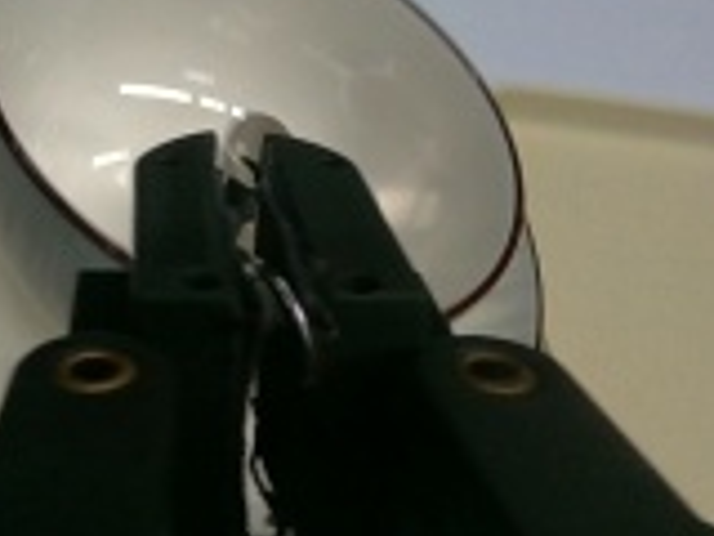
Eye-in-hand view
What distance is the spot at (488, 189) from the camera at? 213 millimetres.
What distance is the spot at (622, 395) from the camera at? 289 millimetres.
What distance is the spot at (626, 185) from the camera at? 350 millimetres.
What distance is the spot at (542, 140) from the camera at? 344 millimetres.
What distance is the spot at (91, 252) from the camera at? 154 millimetres.
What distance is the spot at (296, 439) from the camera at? 84 millimetres.
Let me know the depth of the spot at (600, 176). 345 millimetres.
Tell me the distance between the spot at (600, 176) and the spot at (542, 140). 22 millimetres.
